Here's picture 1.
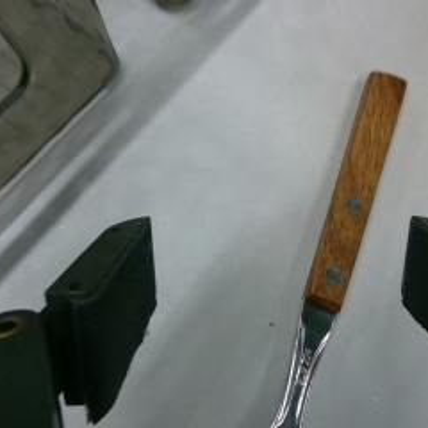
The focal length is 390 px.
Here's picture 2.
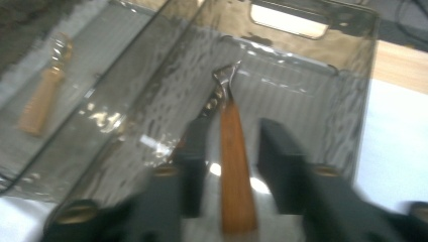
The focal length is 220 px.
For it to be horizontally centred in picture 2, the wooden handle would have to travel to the right.
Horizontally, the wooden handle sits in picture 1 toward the right.
